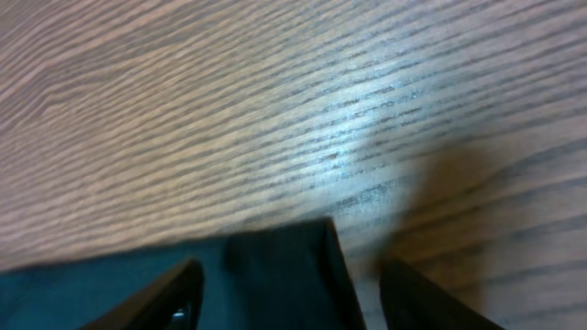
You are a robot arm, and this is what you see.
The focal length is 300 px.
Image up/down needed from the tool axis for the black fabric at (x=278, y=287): down
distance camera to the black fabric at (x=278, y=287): 109 millimetres
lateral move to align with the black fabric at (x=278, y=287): left by 4 millimetres
